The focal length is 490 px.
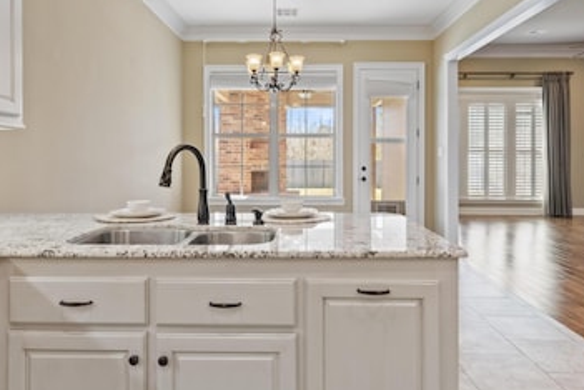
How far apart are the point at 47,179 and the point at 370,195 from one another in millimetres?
4237

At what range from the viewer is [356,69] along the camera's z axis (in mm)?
6182

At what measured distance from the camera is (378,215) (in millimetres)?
2440

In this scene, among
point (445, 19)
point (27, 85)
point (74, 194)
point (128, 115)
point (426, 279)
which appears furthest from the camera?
point (445, 19)

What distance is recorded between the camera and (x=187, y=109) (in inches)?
245

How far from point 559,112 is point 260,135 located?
581 centimetres

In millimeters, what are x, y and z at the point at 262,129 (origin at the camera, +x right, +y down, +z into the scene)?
(-393, -877, 6401)

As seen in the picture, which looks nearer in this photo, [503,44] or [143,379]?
[143,379]

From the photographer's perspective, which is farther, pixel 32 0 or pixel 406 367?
pixel 32 0

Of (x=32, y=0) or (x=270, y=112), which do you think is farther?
(x=270, y=112)

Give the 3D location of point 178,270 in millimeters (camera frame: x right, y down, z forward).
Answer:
(-363, 236, 1607)

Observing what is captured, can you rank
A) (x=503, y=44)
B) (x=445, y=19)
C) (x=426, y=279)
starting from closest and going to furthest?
(x=426, y=279) → (x=445, y=19) → (x=503, y=44)

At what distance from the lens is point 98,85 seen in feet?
11.4

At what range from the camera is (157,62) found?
4.97 meters

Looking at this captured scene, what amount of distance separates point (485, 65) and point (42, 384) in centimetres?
894

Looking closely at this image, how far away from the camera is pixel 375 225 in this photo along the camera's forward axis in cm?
210

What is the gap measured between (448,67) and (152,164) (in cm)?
350

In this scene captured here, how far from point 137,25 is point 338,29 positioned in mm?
2684

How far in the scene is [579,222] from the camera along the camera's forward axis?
828 centimetres

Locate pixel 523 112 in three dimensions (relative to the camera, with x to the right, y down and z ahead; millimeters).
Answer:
(4339, -1573, 9206)

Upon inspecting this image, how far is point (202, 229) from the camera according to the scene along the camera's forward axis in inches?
81.9

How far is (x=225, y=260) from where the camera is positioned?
1601 millimetres

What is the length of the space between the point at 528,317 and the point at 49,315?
10.8 ft
